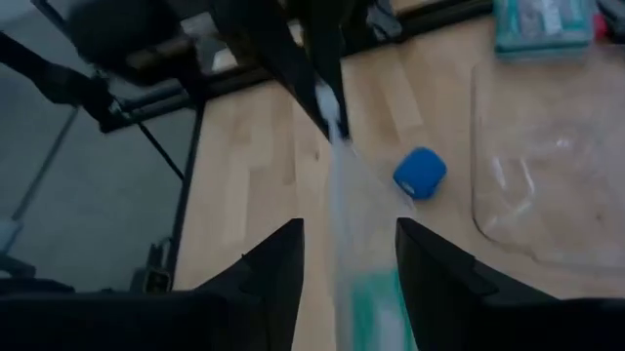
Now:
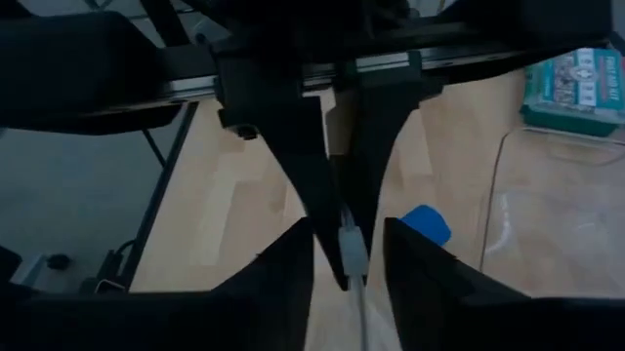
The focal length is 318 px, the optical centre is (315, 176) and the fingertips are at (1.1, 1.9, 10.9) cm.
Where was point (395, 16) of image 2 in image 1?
out of view
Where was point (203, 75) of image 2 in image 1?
[202, 11]
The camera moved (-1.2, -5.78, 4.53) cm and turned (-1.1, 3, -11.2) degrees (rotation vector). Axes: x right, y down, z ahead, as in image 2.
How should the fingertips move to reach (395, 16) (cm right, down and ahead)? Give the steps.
Same point in image 1: out of view, so can't triangulate
Depth: about 10.8 cm
Right of the camera = (x - centre x) * depth / focal length = (395 - 315) * 10.8 / 318 = 2.7 cm
Down from the camera = (y - centre y) * depth / focal length = (16 - 176) * 10.8 / 318 = -5.4 cm
From the fingertips = (right, down, depth) - fingertips = (2.7, -5.4, 10.8) - (1.1, 1.9, 10.9) = (1.6, -7.3, -0.1) cm
Between the fingers? no
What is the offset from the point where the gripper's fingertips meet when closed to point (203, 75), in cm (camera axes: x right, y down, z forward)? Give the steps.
Same point in image 1: (202, 11)
Lens distortion: small
Corrected for the turn = (202, 11) rotated by (1.1, -3, 11.2) degrees = (218, -21)
Disparity in y = -21 - 75 = -96 px
Pixels from centre = -21 - 176 = -197 px
Depth = (focal length * move down - pixels from centre * move ahead) / disparity = (318 * (-5.78) - (-197) * 4.53) / (-96) = (-1838.04 - (-892.41)) / (-96) = -945.63 / (-96) = 9.9 cm
Right of the camera = (x - centre x) * depth / focal length = (203 - 315) * 9.9 / 318 = -3.5 cm
Down from the camera = (y - centre y) * depth / focal length = (75 - 176) * 9.9 / 318 = -3.1 cm
From the fingertips = (right, down, depth) - fingertips = (-3.5, -3.1, 9.9) - (1.1, 1.9, 10.9) = (-4.6, -5.0, -1.0) cm
Between the fingers? no
